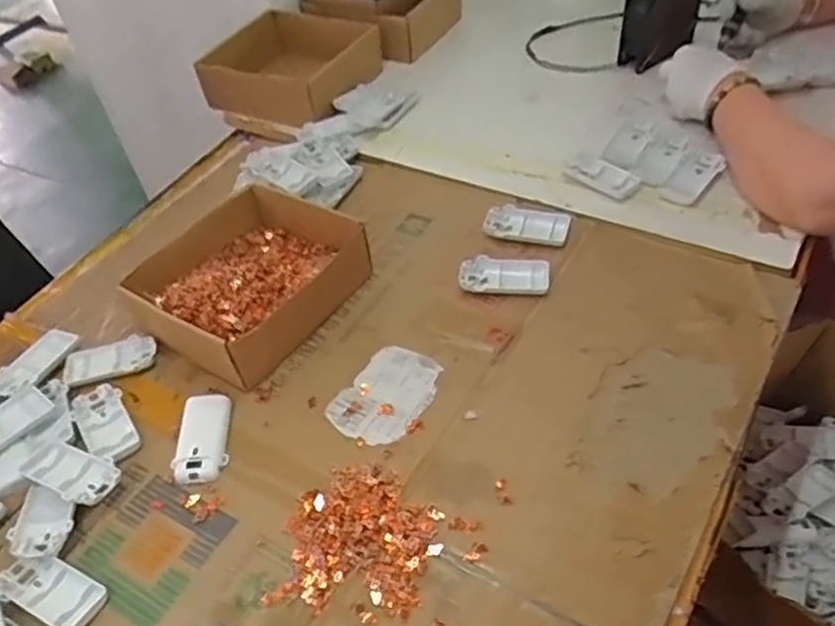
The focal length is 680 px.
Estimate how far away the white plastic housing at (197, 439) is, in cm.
64.6
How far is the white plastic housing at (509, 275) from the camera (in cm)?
73.8
